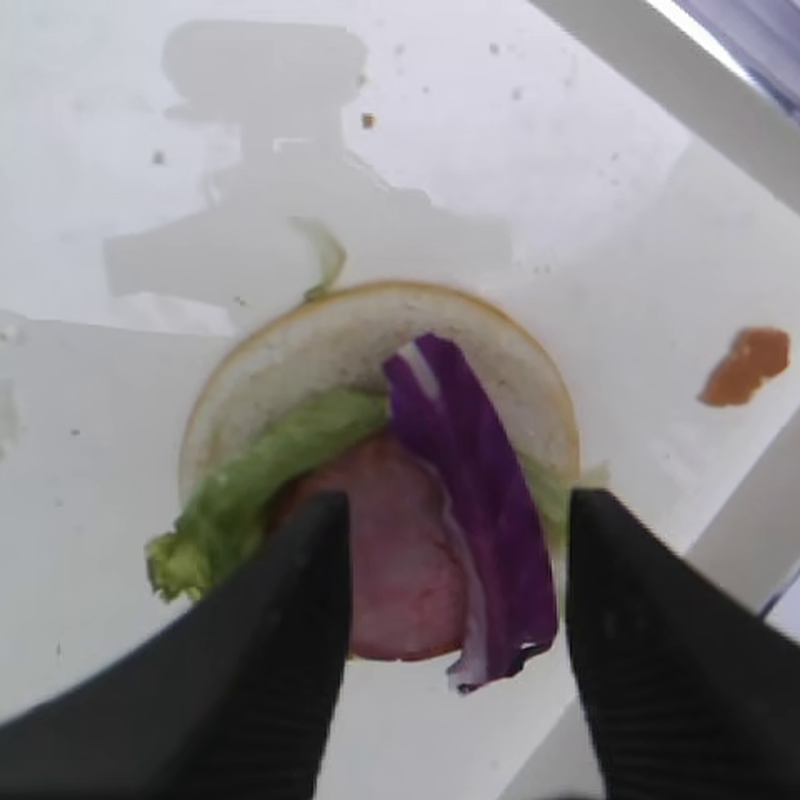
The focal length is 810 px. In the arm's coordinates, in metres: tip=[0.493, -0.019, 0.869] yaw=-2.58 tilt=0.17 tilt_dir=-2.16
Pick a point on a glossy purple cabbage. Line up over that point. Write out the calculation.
Glossy purple cabbage: at (444, 417)
Spot straight below the gripper: (426, 442)
Offset right in the picture ≈ 0.003 m
Offset up in the picture ≈ 0.005 m
Picture right, in the arm's axes = (cos(yaw), sin(yaw)) = (cos(-2.58), sin(-2.58)) = (-0.846, -0.533)
Picture up, in the arm's axes = (-sin(yaw), cos(yaw)) = (0.533, -0.846)
Move = offset right × picture right + offset up × picture up = 0.003 × (-0.846, -0.533) + 0.005 × (0.533, -0.846) = (0.000, -0.006) m
Goal = tip + move = (0.493, -0.019) + (0.000, -0.006) = (0.493, -0.025) m
Length of the move = √(0.000² + (-0.006)²) = 0.006 m
Already lined up (within 0.02 m)? 0.006 < 0.02, so yes
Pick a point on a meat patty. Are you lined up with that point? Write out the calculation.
Meat patty: at (407, 567)
Spot straight below the gripper: (426, 442)
Offset right in the picture ≈ -0.004 m
Offset up in the picture ≈ -0.029 m
Picture right, in the arm's axes = (cos(yaw), sin(yaw)) = (cos(-2.58), sin(-2.58)) = (-0.846, -0.533)
Picture up, in the arm's axes = (-sin(yaw), cos(yaw)) = (0.533, -0.846)
Move = offset right × picture right + offset up × picture up = -0.004 × (-0.846, -0.533) + (-0.029) × (0.533, -0.846) = (-0.012, 0.027) m
Goal = tip + move = (0.493, -0.019) + (-0.012, 0.027) = (0.481, 0.008) m
Length of the move = √((-0.012)² + 0.027²) = 0.030 m
Lined up (within 0.02 m)? 0.030 ≥ 0.02, so no
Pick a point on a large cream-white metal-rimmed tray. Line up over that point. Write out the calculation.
Large cream-white metal-rimmed tray: at (122, 154)
Spot straight below the gripper: (426, 442)
Offset right in the picture ≈ -0.056 m
Offset up in the picture ≈ 0.053 m
Picture right, in the arm's axes = (cos(yaw), sin(yaw)) = (cos(-2.58), sin(-2.58)) = (-0.846, -0.533)
Picture up, in the arm's axes = (-sin(yaw), cos(yaw)) = (0.533, -0.846)
Move = offset right × picture right + offset up × picture up = -0.056 × (-0.846, -0.533) + 0.053 × (0.533, -0.846) = (0.076, -0.015) m
Goal = tip + move = (0.493, -0.019) + (0.076, -0.015) = (0.569, -0.034) m
Length of the move = √(0.076² + (-0.015)²) = 0.077 m
Already lined up (within 0.02 m)? 0.077 ≥ 0.02, so no
